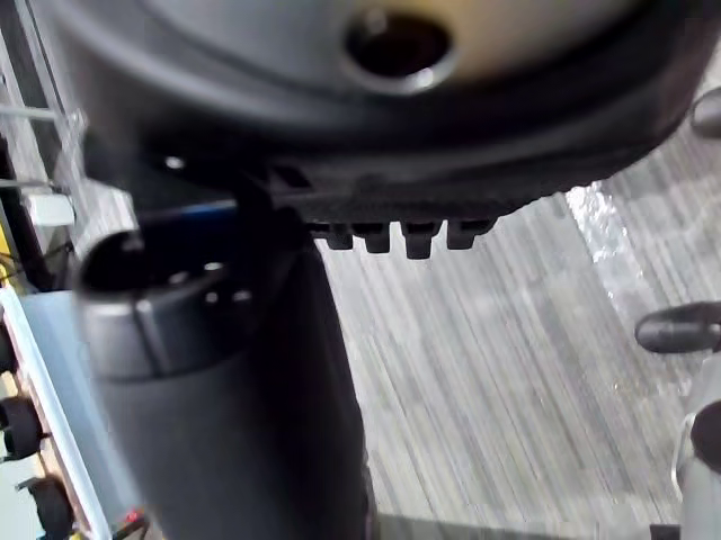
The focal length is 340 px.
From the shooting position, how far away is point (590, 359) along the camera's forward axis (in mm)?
599

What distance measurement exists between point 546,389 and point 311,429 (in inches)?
27.93

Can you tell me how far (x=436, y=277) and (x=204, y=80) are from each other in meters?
0.70

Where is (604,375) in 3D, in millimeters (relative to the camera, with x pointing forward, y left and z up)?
(592, -412, -174)

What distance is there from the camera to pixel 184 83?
0.131 feet

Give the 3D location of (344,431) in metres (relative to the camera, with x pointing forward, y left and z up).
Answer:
(0.070, 0.005, -0.032)

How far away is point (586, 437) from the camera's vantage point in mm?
622

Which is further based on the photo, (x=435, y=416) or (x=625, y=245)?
(x=435, y=416)

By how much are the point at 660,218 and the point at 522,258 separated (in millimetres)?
200

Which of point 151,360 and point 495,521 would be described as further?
point 495,521

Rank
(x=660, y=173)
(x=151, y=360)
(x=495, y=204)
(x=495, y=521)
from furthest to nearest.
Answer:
(x=495, y=521) > (x=660, y=173) > (x=495, y=204) > (x=151, y=360)

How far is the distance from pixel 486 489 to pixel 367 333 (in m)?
0.44

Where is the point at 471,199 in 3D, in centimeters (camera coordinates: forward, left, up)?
(6.4, -2.0, 1.4)

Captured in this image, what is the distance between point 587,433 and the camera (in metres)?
0.62

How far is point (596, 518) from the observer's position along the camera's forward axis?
0.63 m

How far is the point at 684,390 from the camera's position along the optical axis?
1.729 ft

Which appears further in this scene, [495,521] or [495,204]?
[495,521]

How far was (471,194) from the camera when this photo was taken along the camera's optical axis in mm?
61

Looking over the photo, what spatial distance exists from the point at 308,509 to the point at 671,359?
0.68 metres

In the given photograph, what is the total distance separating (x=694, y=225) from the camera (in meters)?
0.49

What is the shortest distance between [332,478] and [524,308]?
2.110ft

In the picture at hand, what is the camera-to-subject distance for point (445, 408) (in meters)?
0.79

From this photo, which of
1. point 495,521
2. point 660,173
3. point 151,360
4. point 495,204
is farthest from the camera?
point 495,521
